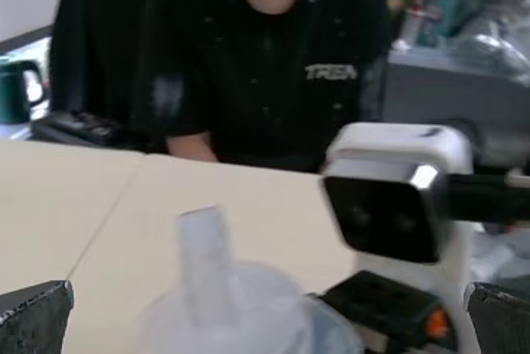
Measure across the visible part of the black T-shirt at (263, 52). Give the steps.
Real span ≈ 41.6 cm
Edge pixels: (143, 37), (385, 68)
Span in pixels = sqrt((385 - 143)^2 + (68 - 37)^2) = 244 px
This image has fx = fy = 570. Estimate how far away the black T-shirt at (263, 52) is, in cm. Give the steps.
Depth = focal length * real span / span in pixels = 570 * 41.6 / 244 = 97.2 cm
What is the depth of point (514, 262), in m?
0.252
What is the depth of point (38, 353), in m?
0.087
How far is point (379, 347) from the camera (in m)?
0.198
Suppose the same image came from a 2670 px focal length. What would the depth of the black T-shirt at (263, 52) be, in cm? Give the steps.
Depth = focal length * real span / span in pixels = 2670 * 41.6 / 244 = 455.2 cm
